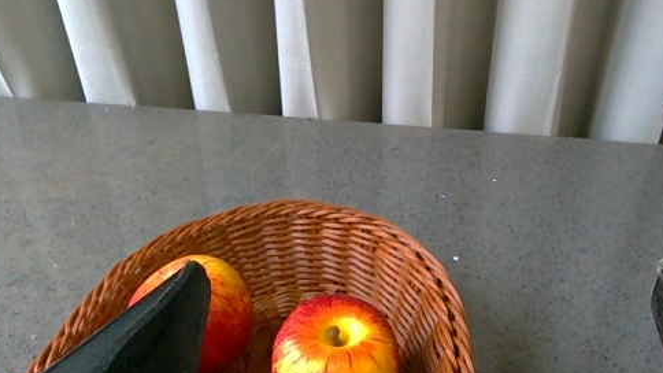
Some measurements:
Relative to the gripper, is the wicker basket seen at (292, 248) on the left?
Yes
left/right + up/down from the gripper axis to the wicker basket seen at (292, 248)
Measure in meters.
0.072 meters to the left, 0.194 meters down
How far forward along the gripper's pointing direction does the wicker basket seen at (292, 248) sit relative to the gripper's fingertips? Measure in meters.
0.253 meters
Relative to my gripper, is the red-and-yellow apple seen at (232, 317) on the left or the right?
Left
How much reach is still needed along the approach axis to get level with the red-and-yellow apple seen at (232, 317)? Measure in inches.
6.2 inches
